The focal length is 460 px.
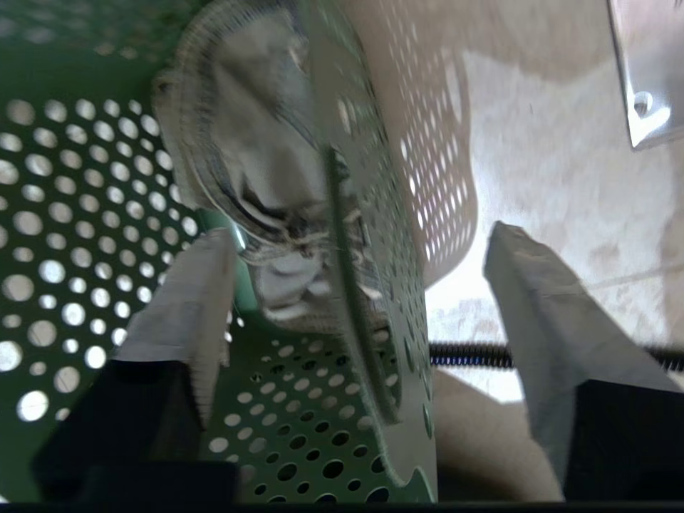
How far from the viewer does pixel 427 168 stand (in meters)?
0.486

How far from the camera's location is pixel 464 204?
488mm

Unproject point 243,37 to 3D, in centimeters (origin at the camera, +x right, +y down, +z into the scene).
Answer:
(-8.7, -19.1, 39.6)

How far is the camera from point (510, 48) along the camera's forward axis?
0.436 meters

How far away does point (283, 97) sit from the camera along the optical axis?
42.1cm

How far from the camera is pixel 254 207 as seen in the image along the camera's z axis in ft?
1.513

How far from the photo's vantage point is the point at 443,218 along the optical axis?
0.495 meters

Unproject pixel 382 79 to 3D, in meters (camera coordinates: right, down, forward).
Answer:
(0.039, -0.178, 0.464)

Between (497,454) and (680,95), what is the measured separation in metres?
0.432

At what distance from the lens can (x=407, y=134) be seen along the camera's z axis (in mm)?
478

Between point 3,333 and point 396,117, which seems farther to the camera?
point 396,117

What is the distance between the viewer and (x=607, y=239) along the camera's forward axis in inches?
18.67

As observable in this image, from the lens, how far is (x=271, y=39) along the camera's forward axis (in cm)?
39.8

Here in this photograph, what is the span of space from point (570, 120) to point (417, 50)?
16.1cm

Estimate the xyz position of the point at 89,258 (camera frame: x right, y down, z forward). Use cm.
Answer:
(-21.7, 0.2, 38.3)

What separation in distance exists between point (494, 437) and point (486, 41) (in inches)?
17.57

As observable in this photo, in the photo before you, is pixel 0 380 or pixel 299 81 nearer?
pixel 0 380

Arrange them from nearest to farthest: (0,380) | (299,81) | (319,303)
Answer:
(0,380)
(299,81)
(319,303)

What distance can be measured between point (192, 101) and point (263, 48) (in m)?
0.083

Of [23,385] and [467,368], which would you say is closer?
[23,385]

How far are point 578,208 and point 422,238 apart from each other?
156 mm

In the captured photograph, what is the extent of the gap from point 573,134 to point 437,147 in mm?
128

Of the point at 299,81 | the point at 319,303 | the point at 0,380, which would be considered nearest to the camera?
the point at 0,380
